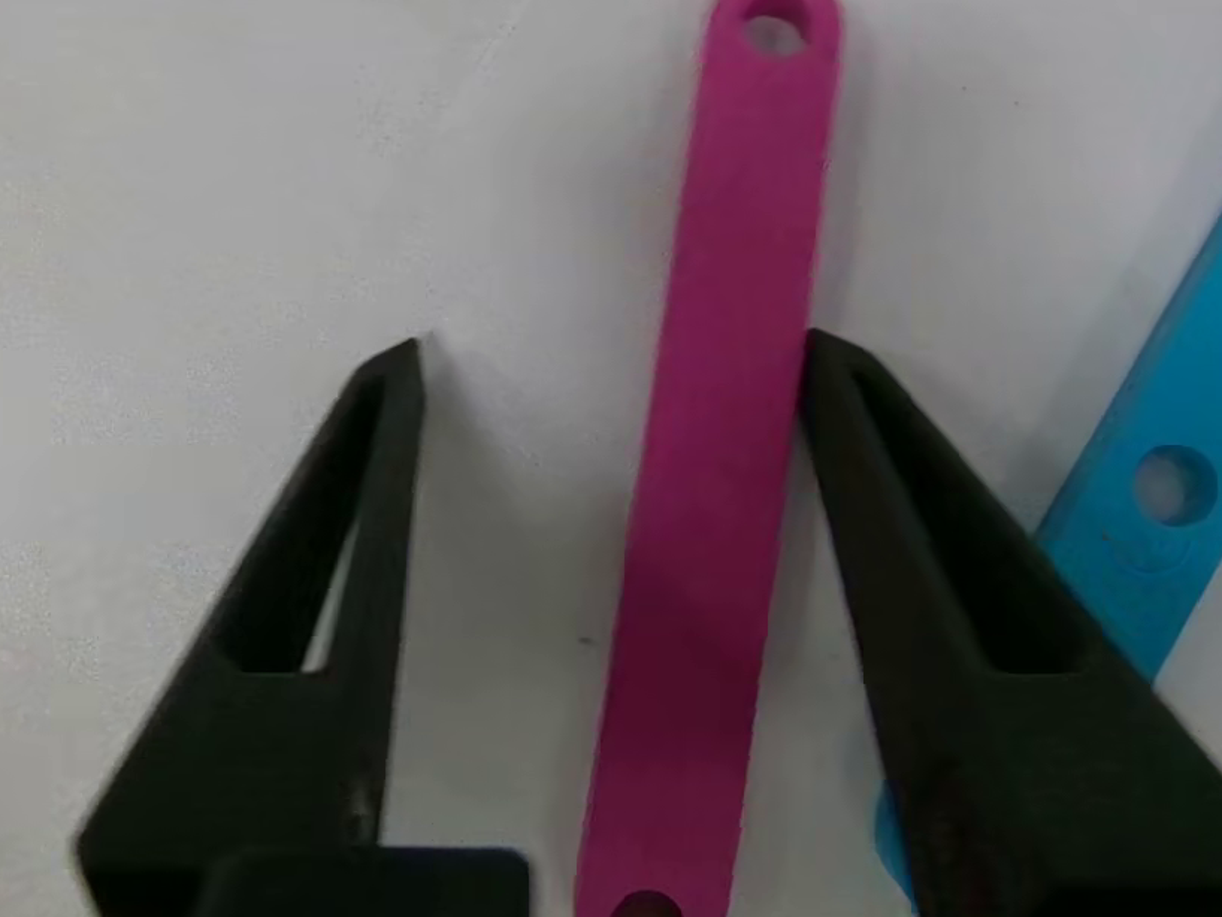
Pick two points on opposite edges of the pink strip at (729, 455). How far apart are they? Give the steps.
Physical span ~ 1.7 cm
Endpoints: (646, 443), (786, 464)
Span in pixels = sqrt((786 - 646)**2 + (464 - 443)**2) = 142 px
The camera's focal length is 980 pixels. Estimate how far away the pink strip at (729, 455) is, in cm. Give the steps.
Distance from the camera = focal length * physical span / span in pixels = 980 * 1.7 / 142 = 11.7 cm
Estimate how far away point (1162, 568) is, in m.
0.111
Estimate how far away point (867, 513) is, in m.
0.109
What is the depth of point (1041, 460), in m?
0.122
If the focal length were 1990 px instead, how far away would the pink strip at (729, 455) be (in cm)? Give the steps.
Distance from the camera = focal length * physical span / span in pixels = 1990 * 1.7 / 142 = 23.8 cm
